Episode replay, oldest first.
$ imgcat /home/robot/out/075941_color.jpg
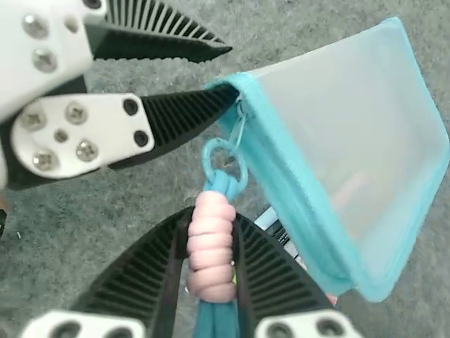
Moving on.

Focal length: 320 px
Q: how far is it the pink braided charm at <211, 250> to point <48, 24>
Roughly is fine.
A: approx. 8 cm
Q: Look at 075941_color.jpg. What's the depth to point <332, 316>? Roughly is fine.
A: approx. 8 cm
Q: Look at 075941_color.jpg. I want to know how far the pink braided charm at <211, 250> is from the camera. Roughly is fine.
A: approx. 11 cm
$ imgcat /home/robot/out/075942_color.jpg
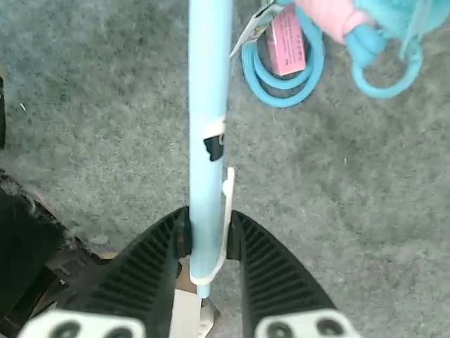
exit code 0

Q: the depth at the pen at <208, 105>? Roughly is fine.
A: approx. 10 cm
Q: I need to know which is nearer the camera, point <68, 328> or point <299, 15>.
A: point <68, 328>
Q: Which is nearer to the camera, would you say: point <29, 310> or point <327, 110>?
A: point <327, 110>
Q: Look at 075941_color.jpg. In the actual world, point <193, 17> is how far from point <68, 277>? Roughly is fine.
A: approx. 22 cm
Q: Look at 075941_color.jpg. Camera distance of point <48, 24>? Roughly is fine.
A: approx. 8 cm
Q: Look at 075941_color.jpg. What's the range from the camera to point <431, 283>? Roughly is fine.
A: approx. 27 cm
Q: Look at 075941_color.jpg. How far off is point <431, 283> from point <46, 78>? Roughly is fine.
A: approx. 31 cm
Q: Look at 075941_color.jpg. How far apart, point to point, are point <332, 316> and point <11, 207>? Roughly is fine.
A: approx. 24 cm
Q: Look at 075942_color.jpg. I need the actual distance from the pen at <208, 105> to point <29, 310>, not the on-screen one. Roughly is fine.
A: approx. 25 cm
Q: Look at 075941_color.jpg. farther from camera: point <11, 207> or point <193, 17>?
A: point <193, 17>
